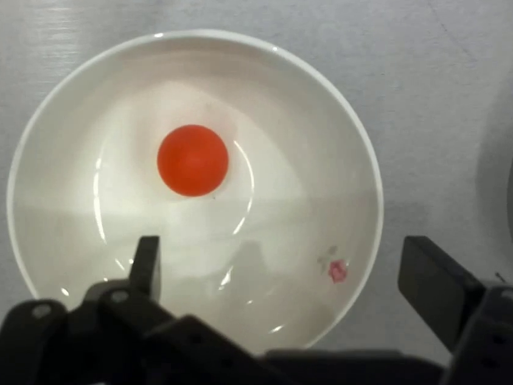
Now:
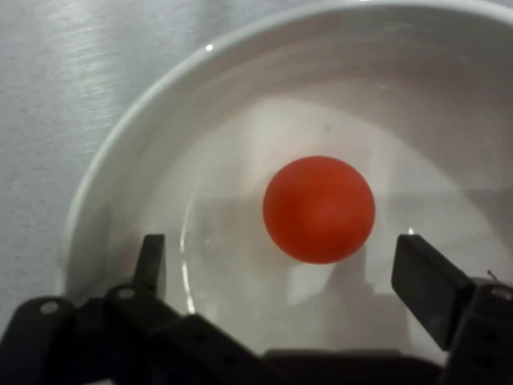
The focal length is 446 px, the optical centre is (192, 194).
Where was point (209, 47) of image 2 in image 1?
[120, 42]
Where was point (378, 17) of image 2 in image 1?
[223, 42]
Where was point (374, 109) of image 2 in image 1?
[239, 99]
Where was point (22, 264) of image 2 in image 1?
out of view
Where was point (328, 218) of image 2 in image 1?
[195, 165]
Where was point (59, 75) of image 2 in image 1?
[27, 39]
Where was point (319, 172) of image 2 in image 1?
[195, 134]
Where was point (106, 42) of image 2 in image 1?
[65, 21]
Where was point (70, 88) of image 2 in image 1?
[33, 50]
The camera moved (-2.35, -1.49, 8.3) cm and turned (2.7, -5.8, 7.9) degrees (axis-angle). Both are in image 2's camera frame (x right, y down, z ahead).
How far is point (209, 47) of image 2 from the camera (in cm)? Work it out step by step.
Match in image 1: (120, 42)
Lens distortion: small
With the camera's turn undone = (120, 42) rotated by (-2.7, 5.8, -7.9) degrees = (148, 75)
Shift in x = 148 - 209 = -61 px
Pixels from centre = 148 - 192 = -44 px
Depth = (focal length * move right - pixels from centre * move ahead) / shift = (446 * (-2.35) - (-44) * 8.3) / (-61) = (-1048.1 - (-365.2)) / (-61) = -682.9 / (-61) = 11.2 cm
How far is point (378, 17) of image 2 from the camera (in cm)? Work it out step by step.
Match in image 1: (223, 42)
Lens distortion: small
With the camera's turn undone = (223, 42) rotated by (-2.7, 5.8, -7.9) degrees = (248, 58)
Shift in x = 248 - 378 = -130 px
Pixels from centre = 248 - 192 = 56 px
Depth = (focal length * move right - pixels from centre * move ahead) / shift = (446 * (-2.35) - 56 * 8.3) / (-130) = (-1048.1 - 464.8) / (-130) = -1512.9 / (-130) = 11.6 cm
